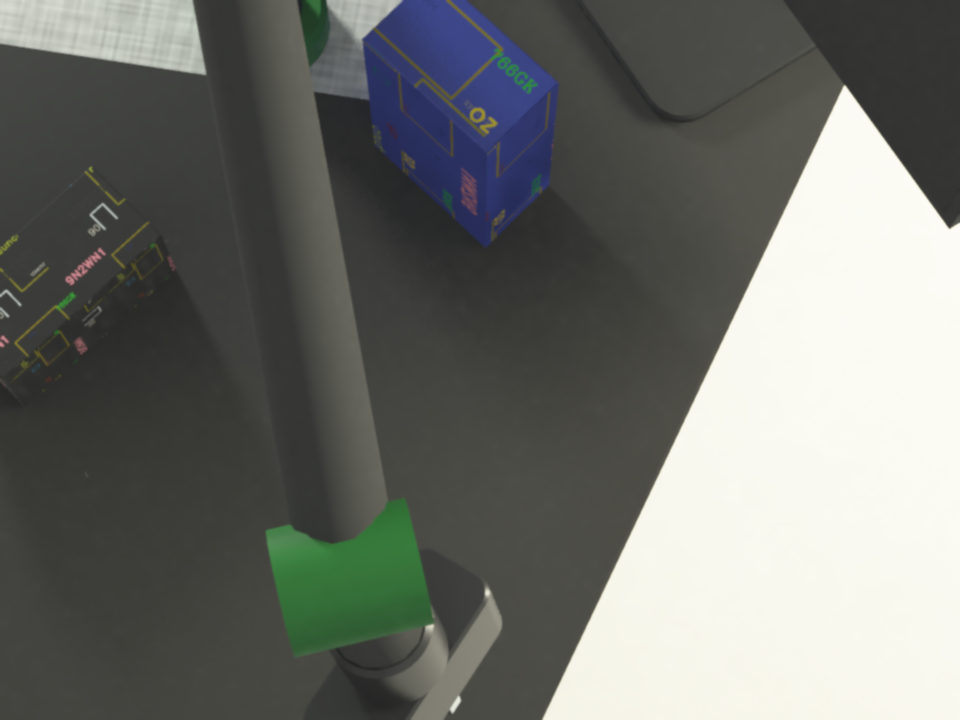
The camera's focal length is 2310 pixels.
Tell me how far it is between pixel x=287, y=70 and the box at pixel x=461, y=111. (Unit: m) A rough figure will do.
Straight line: 0.3 m.
Tell me how far it is between pixel x=834, y=262 and pixel x=928, y=178. (Unit: m) A rough figure will do.
Straight line: 1.1 m.
Tell me how far it is between pixel x=652, y=94 and pixel x=874, y=91. (Unit: m) A rough figure will do.
Straight line: 0.2 m.
Tell me how far it is between pixel x=43, y=93 and pixel x=878, y=81. (Unit: m) A rough figure will do.
Straight line: 0.5 m.
closer to camera: pixel x=834, y=262 or the box at pixel x=461, y=111?
The box at pixel x=461, y=111 is closer.
